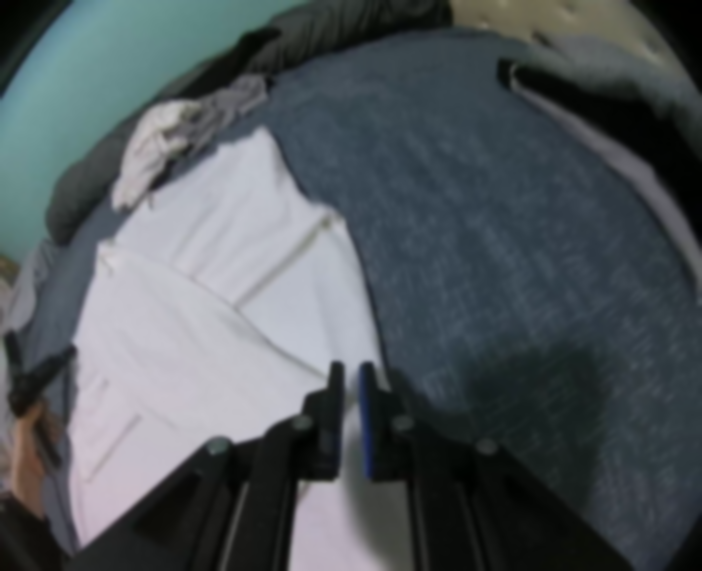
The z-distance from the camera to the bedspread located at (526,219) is 15 cm.
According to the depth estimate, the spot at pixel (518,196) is 16 cm from the camera.
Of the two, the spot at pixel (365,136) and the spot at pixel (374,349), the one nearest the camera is the spot at pixel (374,349).
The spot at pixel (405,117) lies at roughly 25 cm from the camera.
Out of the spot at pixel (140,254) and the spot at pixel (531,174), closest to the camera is the spot at pixel (531,174).
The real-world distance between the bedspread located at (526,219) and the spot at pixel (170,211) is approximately 42 cm.
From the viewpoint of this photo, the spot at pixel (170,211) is 31 cm away.
